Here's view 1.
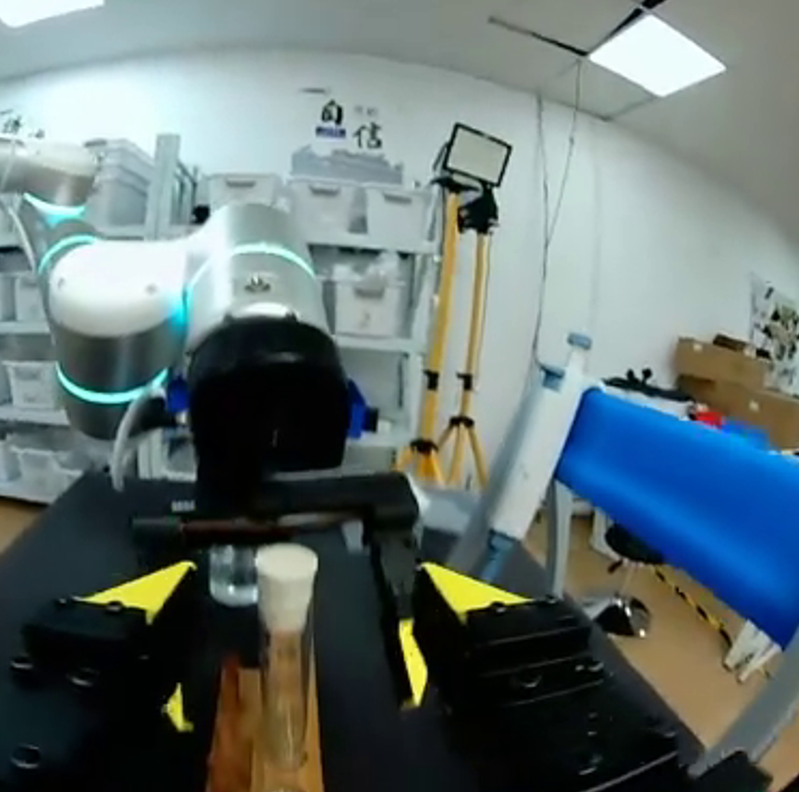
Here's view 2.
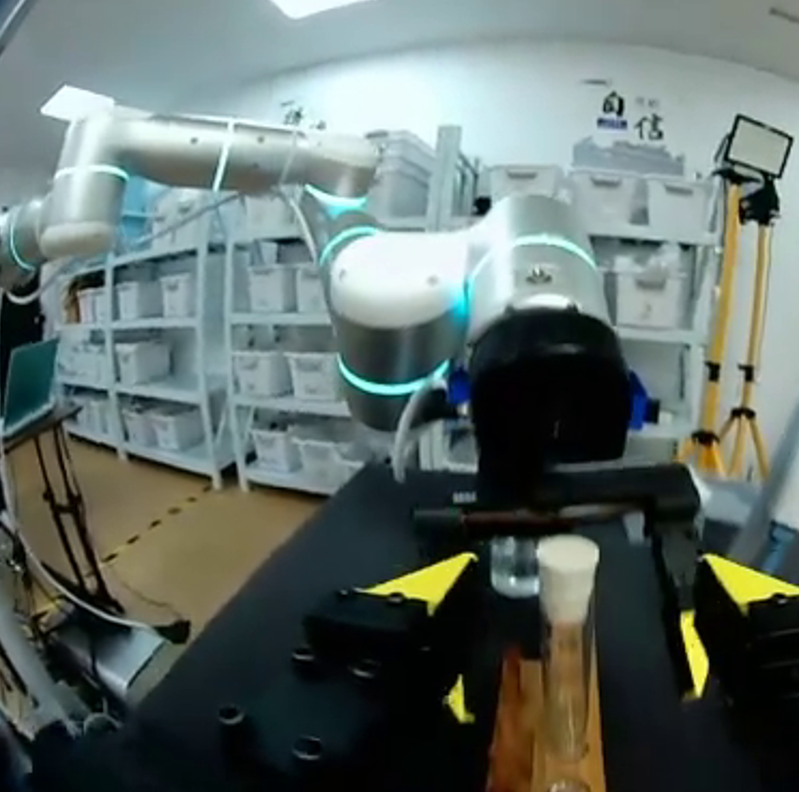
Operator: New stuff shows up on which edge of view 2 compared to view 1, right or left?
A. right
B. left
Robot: B
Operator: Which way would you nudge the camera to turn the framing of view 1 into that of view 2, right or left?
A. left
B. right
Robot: A
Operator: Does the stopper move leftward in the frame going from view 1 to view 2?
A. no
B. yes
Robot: A
